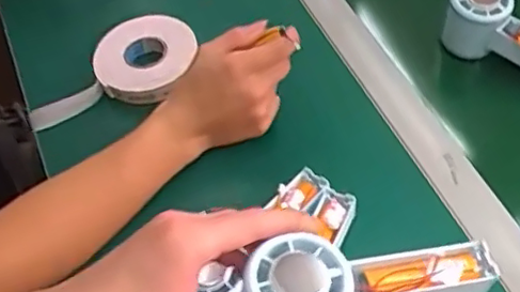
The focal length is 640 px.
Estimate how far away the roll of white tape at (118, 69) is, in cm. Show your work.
Endpoints: (150, 14), (37, 132)
Real size ≈ 15.9 cm
Apparent size = √((150 - 37)² + (132 - 14)²) = 163 px
Depth = focal length × real size / apparent size = 640 × 15.9 / 163 = 62.4 cm
